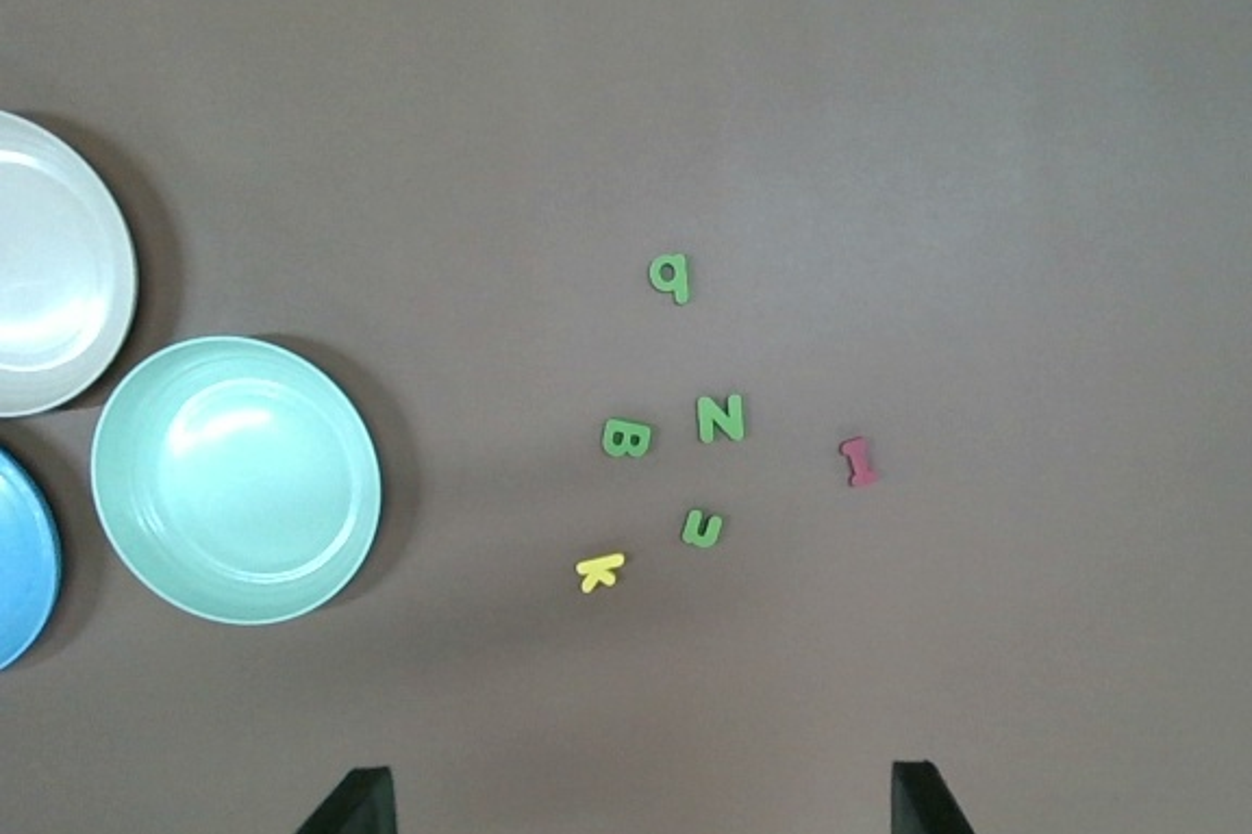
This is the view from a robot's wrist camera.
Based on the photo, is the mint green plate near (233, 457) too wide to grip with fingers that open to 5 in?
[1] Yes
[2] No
[1] Yes
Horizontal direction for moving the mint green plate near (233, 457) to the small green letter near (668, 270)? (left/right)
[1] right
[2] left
[1] right
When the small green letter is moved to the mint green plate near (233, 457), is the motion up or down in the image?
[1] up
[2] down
[2] down
